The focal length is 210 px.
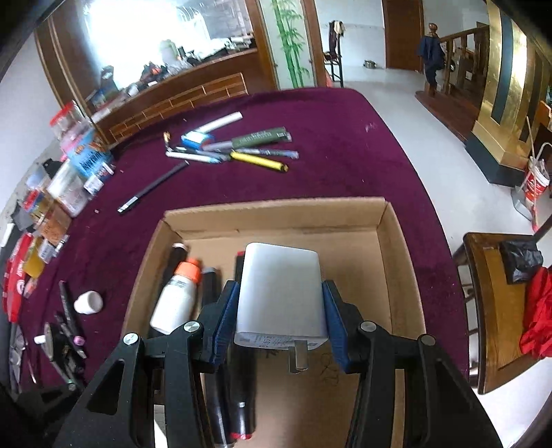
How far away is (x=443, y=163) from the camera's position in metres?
1.218

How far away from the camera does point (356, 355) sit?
0.066 m

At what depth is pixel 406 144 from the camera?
1.385m

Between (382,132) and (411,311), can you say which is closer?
(411,311)

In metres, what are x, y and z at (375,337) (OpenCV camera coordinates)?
(0.038, 0.040, 0.068)

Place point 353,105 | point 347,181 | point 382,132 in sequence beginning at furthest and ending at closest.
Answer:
1. point 353,105
2. point 382,132
3. point 347,181

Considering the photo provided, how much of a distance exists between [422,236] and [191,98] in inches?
45.11

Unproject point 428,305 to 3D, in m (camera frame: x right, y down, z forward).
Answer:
(0.117, 0.056, 0.126)

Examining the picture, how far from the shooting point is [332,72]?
2.395 meters

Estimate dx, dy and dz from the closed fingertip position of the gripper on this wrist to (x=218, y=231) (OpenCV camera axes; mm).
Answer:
(-56, -38, 63)

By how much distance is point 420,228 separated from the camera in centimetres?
16.6

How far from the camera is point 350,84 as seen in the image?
2.362 m

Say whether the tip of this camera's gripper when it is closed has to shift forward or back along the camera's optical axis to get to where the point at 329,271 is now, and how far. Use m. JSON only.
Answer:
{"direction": "forward", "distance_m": 0.032}

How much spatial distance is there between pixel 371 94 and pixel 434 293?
9.404 ft

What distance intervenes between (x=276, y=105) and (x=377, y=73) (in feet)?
12.942

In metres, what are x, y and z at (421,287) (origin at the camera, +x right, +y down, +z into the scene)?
(0.114, 0.043, 0.135)

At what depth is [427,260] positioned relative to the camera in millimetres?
147

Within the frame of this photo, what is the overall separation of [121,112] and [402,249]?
4.775ft

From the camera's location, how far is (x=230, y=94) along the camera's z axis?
2.910 feet

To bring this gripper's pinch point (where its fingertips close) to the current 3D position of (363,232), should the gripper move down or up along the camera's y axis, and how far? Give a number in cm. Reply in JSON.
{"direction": "up", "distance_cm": 3.7}

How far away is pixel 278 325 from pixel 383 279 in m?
0.101

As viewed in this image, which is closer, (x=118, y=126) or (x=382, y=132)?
(x=382, y=132)

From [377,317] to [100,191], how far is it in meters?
0.537

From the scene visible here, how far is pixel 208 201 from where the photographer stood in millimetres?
242

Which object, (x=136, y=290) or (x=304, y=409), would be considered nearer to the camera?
(x=304, y=409)

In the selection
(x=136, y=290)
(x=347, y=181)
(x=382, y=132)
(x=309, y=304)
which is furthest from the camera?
(x=382, y=132)

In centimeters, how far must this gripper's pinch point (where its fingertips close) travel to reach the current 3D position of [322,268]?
4.9
